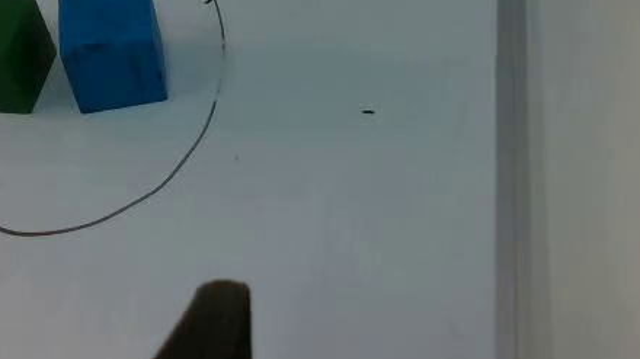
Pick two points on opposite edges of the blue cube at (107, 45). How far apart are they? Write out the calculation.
Real size ~ 5.2 cm
Endpoints: (60, 53), (160, 37)
Apparent size = sqrt((160 - 60)**2 + (53 - 37)**2) = 101 px
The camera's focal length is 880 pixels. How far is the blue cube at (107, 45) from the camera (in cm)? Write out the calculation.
Depth = focal length * real size / apparent size = 880 * 5.2 / 101 = 45.3 cm
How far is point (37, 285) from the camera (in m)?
0.43
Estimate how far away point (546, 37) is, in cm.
52.8
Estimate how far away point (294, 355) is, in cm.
40.0
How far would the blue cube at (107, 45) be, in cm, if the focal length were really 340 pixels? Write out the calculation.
Depth = focal length * real size / apparent size = 340 * 5.2 / 101 = 17.5 cm
